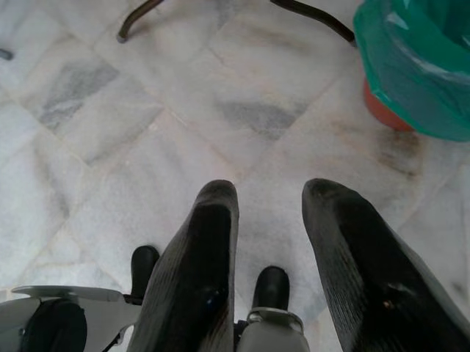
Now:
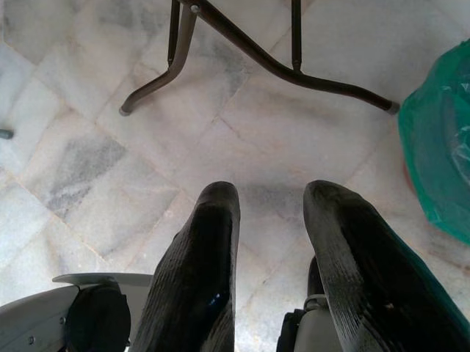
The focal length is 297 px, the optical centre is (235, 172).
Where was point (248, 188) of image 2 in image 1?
[227, 106]
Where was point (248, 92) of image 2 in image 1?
[234, 26]
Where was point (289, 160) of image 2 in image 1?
[265, 83]
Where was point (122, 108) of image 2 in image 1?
[119, 34]
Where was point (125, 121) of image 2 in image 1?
[121, 48]
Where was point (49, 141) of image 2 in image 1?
[47, 63]
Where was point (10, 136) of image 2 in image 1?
[10, 58]
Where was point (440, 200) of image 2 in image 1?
[379, 72]
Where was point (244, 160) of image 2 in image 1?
[225, 83]
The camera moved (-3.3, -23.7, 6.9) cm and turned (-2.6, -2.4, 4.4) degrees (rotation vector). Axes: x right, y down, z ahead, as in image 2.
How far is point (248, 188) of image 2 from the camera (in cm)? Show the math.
Match in image 1: (227, 106)
Lens distortion: small
Corrected for the turn = (227, 106) rotated by (2.6, 2.4, -4.4) degrees = (234, 92)
Parallax in y = 92 − 188 = -96 px
Pixels from centre = 92 − 172 = -80 px
Depth = (focal length × move down − pixels from centre × move ahead) ÷ parallax = (297 × (-23.7) − (-80) × 6.9) ÷ (-96) = (-7038.9 − (-552)) ÷ (-96) = -6486.9 ÷ (-96) = 67.6 cm
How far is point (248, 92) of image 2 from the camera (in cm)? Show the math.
Match in image 1: (234, 26)
Lens distortion: small
Corrected for the turn = (234, 26) rotated by (2.6, 2.4, -4.4) degrees = (235, 9)
Parallax in y = 9 − 92 = -83 px
Pixels from centre = 9 − 172 = -163 px
Depth = (focal length × move down − pixels from centre × move ahead) ÷ parallax = (297 × (-23.7) − (-163) × 6.9) ÷ (-83) = (-7038.9 − (-1124.7)) ÷ (-83) = -5914.2 ÷ (-83) = 71.3 cm
